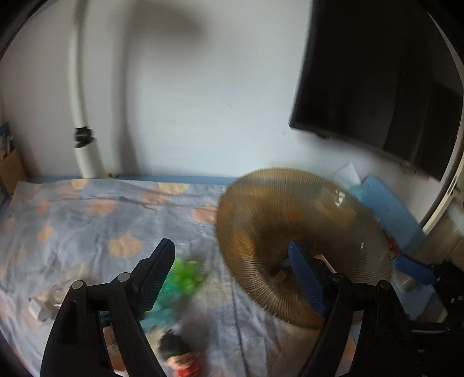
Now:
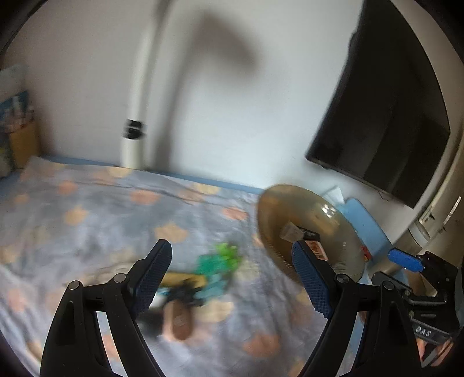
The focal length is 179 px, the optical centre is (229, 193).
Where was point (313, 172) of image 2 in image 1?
[314, 148]
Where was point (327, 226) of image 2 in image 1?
[339, 217]
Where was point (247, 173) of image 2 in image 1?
[228, 162]
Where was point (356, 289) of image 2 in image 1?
on the gripper
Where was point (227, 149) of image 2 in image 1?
[194, 136]
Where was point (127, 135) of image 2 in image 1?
[77, 145]
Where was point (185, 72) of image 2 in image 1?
[126, 63]
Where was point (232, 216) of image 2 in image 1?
[203, 218]
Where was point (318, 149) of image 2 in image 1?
[305, 111]
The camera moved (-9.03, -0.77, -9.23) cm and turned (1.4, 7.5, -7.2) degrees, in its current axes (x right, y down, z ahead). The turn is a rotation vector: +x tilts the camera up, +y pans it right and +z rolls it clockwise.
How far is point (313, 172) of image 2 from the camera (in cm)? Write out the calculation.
Same point in image 1: (314, 148)
Lens distortion: too large to triangulate
Depth by eye ≈ 48.0 cm
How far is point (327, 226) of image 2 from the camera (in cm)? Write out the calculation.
Same point in image 1: (339, 217)
Lens distortion: too large to triangulate
Depth by eye ≈ 41.6 cm
